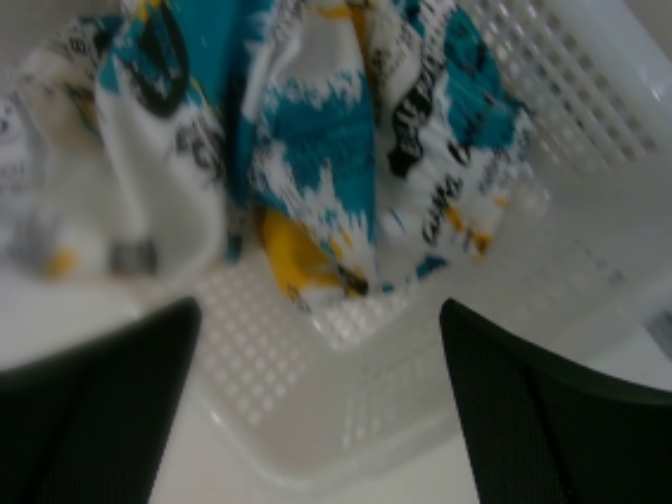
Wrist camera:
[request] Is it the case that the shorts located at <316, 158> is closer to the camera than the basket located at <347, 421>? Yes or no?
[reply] Yes.
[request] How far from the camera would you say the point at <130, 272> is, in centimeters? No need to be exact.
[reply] 17cm.
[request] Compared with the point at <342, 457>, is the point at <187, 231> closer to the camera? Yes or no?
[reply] Yes.
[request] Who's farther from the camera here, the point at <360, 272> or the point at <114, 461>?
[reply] The point at <360, 272>.
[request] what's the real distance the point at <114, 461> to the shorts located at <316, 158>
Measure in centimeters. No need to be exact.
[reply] 13cm.
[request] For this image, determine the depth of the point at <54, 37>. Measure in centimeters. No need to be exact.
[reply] 21cm.
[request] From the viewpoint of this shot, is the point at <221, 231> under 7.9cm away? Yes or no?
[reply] No.
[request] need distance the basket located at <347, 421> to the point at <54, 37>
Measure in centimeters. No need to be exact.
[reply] 27cm.
